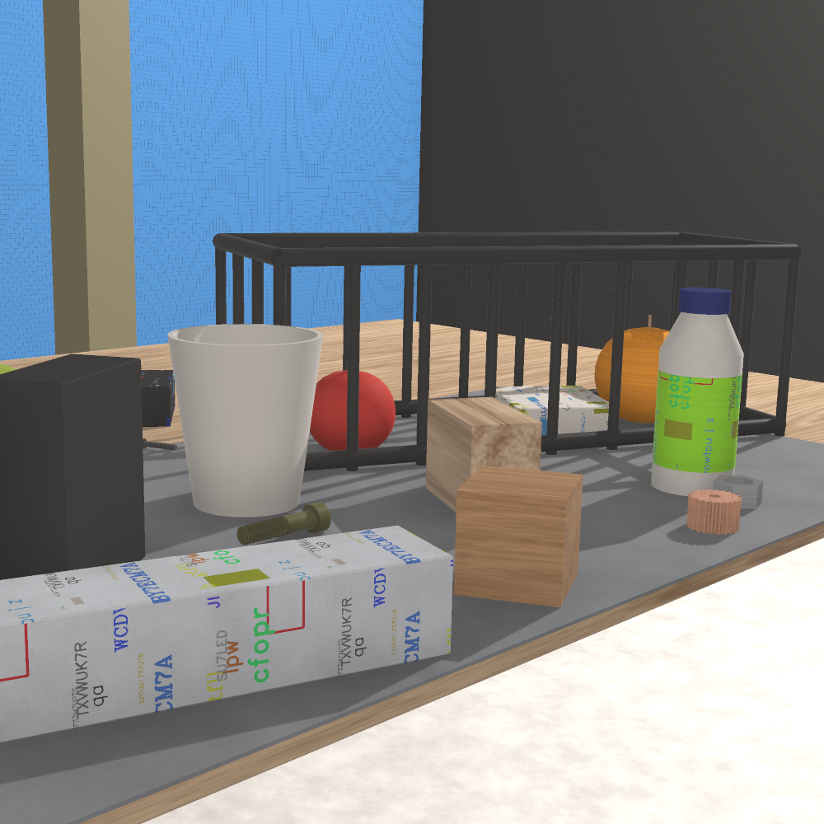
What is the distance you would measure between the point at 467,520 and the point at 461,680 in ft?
0.23

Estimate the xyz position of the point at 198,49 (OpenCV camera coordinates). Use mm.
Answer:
(-596, -1012, 3461)

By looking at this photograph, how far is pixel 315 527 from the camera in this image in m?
0.65

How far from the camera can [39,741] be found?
16.48 inches

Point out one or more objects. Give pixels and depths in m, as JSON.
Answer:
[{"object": "block", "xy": [476, 442], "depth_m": 0.672}, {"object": "bottle", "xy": [697, 395], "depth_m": 0.732}]

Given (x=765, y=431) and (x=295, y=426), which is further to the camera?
(x=765, y=431)

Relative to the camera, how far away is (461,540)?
56.2 centimetres

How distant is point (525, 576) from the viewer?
0.56 meters

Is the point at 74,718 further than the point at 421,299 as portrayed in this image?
No

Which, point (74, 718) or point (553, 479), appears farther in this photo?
point (553, 479)

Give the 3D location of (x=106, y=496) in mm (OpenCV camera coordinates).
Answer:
(-139, 38, 566)

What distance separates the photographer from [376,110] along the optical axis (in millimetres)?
4008

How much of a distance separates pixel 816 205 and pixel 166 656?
313.4 centimetres

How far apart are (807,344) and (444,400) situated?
282.4 centimetres

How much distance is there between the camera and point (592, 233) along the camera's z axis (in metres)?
0.98

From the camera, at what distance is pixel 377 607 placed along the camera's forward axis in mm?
478

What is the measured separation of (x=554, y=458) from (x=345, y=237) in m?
0.23

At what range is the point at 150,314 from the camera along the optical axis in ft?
11.41
